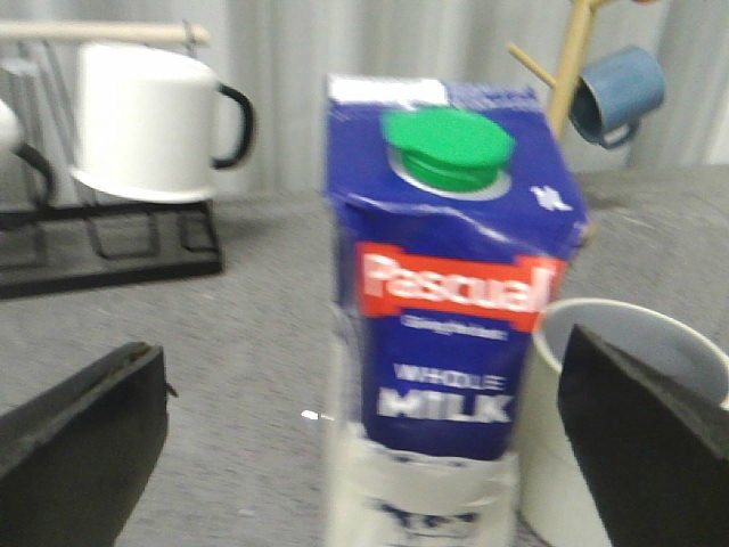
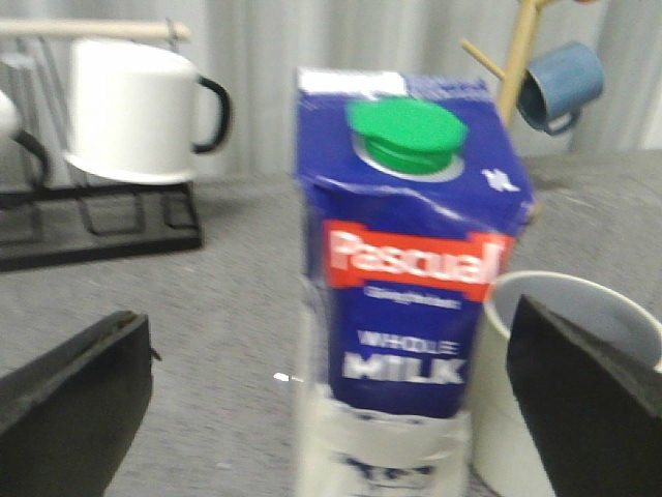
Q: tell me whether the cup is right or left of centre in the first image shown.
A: left
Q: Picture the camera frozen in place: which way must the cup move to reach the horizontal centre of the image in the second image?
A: right
